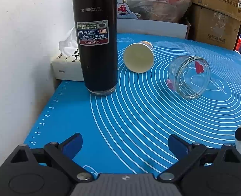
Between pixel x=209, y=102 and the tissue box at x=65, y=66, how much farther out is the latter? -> 3.7 cm.
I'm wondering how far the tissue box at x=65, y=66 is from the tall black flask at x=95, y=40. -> 12.4 cm.
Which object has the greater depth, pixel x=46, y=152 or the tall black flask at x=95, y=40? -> The tall black flask at x=95, y=40.
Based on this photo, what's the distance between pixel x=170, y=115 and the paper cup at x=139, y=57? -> 14.7 cm.
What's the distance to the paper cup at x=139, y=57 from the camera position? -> 29.7 cm.
